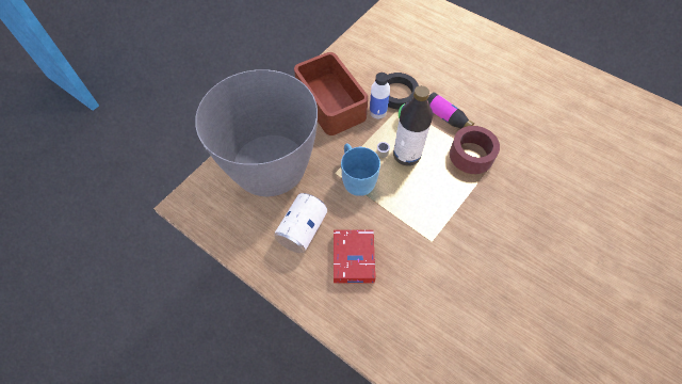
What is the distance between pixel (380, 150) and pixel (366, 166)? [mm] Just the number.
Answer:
55
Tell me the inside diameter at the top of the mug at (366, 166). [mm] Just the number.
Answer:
82
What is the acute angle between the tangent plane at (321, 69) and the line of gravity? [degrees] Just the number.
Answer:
1
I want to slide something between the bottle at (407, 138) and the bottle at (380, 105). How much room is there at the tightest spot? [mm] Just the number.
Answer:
91
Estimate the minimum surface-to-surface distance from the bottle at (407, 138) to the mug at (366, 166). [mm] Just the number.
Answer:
66
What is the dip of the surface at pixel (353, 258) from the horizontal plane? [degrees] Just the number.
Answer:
0
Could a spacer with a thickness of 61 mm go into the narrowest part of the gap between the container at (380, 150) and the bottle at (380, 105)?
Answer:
Yes
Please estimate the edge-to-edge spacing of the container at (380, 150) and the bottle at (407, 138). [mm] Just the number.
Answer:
10
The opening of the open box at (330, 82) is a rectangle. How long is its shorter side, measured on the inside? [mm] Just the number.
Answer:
102
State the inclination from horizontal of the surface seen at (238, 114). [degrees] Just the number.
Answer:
78
